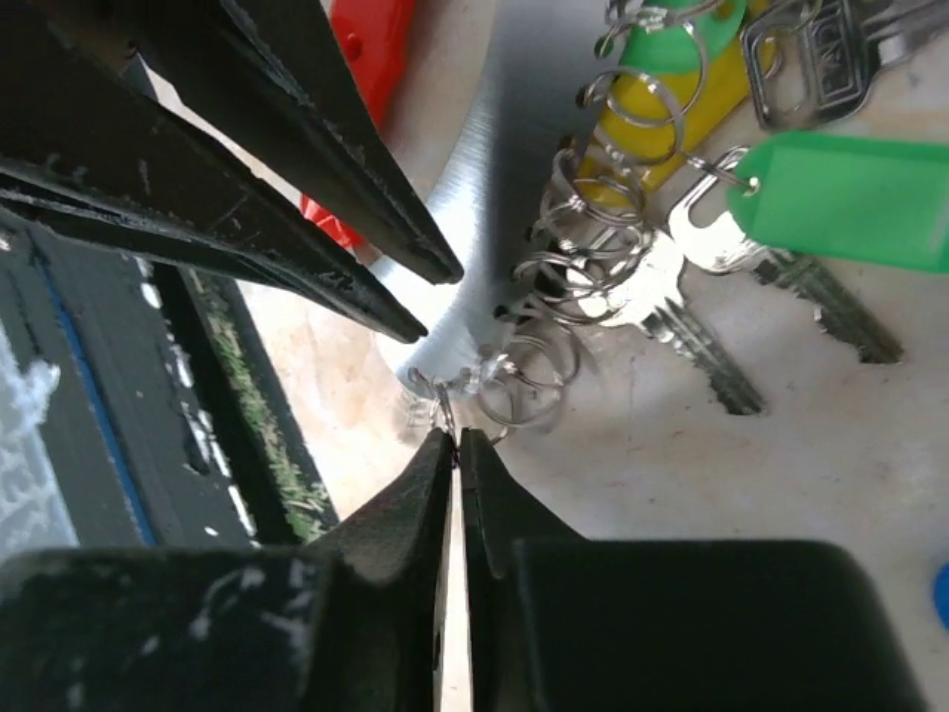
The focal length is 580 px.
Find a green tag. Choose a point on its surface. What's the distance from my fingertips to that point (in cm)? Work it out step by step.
Where the fingertips would meet: pixel (459, 439), depth ≈ 14.9 cm
Green tag: pixel (835, 196), depth ≈ 10.7 cm
Ahead = object depth - fingertip depth = 10.7 - 14.9 = -4.2 cm
Right of the fingertips ≈ 7.1 cm
Down from the fingertips ≈ -5.1 cm
Distance = sqrt(ahead^2 + right^2 + down^2) = sqrt((-4.2)^2 + 7.1^2 + (-5.1)^2) = 9.7 cm
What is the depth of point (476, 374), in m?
0.151
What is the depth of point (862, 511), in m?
0.117
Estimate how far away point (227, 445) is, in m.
0.219
